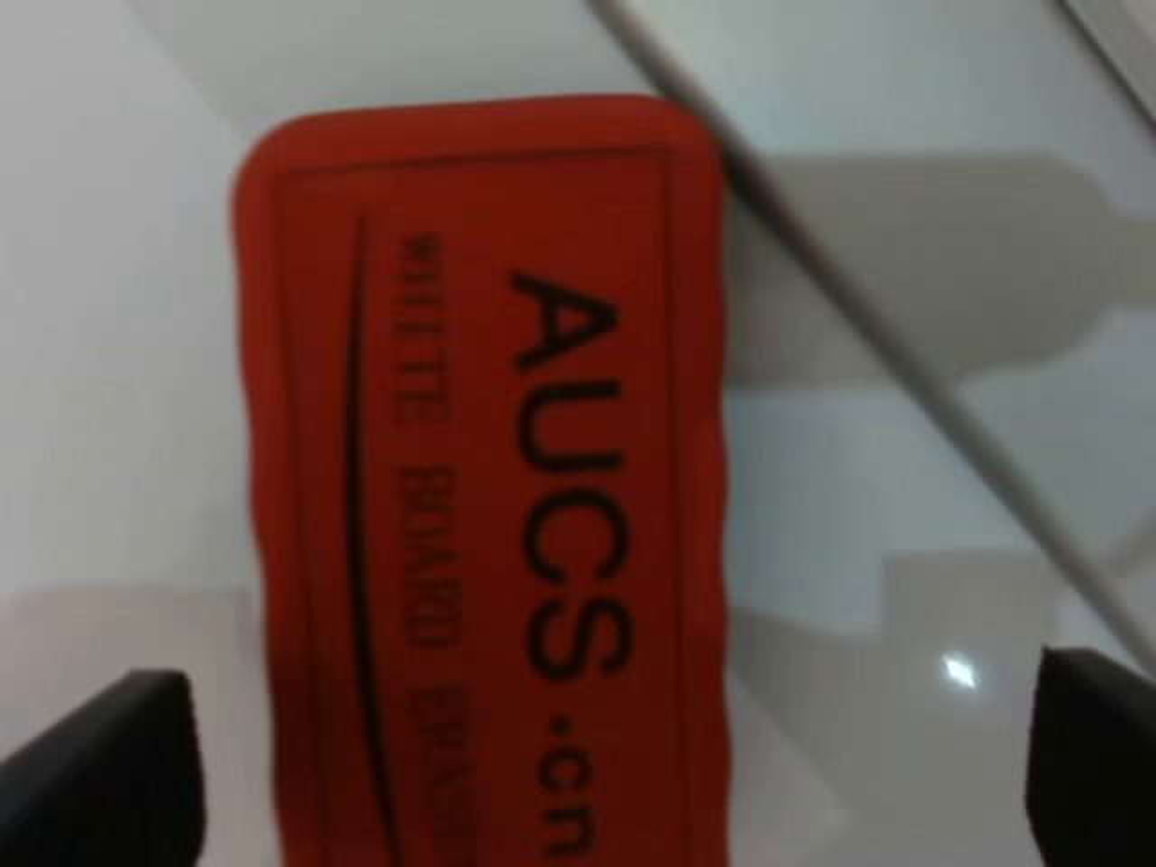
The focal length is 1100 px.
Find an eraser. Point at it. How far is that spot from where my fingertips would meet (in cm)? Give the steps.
Where the fingertips would meet: pixel (605, 709), depth ≈ 12.0 cm
Eraser: pixel (488, 468), depth ≈ 13.3 cm
Ahead = object depth − fingertip depth = 13.3 − 12.0 = 1.3 cm
Right of the fingertips ≈ -1.4 cm
Down from the fingertips ≈ -2.6 cm
Total distance = √(ahead² + right² + down²) = √(1.3² + (-1.4)² + (-2.6)²) = 3.2 cm
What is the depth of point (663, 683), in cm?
14.0
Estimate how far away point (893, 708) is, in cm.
16.7
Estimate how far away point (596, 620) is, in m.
0.137
